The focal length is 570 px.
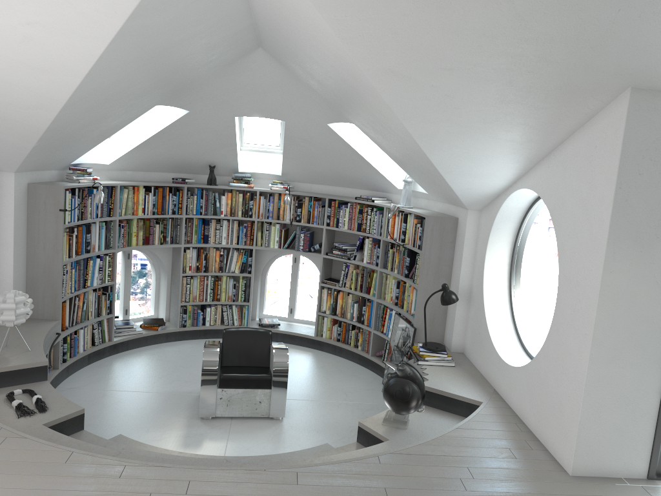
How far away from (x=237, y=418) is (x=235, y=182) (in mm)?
3155

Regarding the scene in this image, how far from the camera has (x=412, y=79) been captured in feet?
11.1

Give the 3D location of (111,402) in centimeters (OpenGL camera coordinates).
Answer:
(-215, -169, -562)

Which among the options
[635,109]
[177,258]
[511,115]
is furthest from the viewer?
[177,258]

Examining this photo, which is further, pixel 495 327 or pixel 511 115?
pixel 495 327

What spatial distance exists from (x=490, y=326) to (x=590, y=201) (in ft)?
6.35

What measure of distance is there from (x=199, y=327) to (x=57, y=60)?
4.79m

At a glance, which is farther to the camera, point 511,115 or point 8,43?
point 511,115

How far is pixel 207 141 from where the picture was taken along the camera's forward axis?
6.90 metres

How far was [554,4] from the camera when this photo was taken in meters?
2.69

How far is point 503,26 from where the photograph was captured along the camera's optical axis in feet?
9.42

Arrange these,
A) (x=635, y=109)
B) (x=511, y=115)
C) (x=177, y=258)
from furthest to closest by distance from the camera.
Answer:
(x=177, y=258) > (x=511, y=115) > (x=635, y=109)

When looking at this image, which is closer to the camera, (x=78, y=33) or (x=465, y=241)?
(x=78, y=33)

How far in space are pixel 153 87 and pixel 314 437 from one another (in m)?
3.43

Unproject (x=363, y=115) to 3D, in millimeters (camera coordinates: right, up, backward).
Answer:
(279, 987, -4890)

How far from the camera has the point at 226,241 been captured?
300 inches

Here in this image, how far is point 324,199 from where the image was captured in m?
7.72

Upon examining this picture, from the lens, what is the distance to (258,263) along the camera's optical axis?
800cm

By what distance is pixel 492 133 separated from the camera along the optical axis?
4.03m

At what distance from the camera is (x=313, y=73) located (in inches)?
187

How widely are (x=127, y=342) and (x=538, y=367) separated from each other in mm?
4879

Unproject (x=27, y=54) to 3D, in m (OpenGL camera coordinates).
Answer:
(-1.77, 1.03, -3.34)

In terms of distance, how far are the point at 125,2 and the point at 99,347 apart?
480cm
